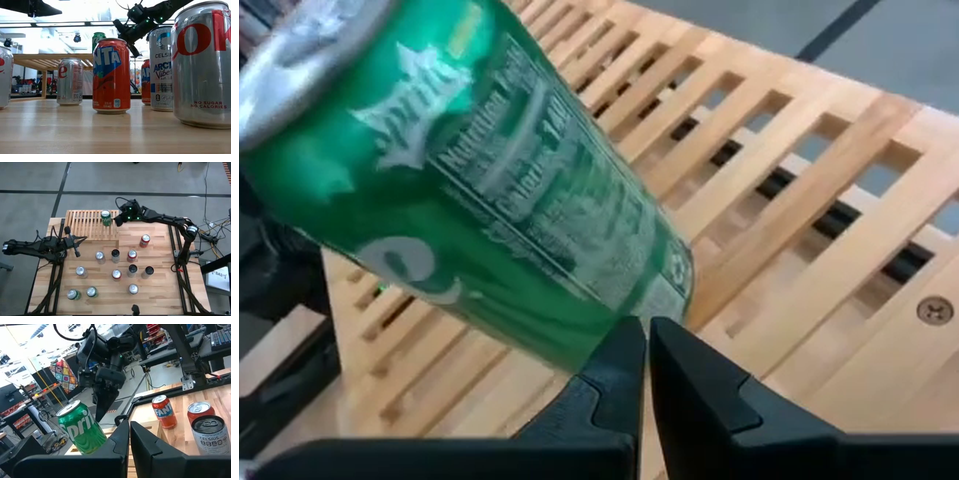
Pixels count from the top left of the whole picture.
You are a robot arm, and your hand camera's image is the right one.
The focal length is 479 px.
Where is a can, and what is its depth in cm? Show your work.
Location: (460, 220)
Endpoints: (407, 288), (539, 44)
Span in the image = sqrt((539 - 407)^2 + (288 - 44)^2) = 277 px
Actual span ≈ 5.8 cm
Depth = focal length * actual span / span in the image = 479 * 5.8 / 277 = 10.0 cm
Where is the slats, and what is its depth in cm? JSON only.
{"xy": [804, 220], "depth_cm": 15.7}
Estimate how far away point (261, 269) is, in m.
0.42
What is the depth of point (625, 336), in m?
0.09
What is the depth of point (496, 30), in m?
0.09
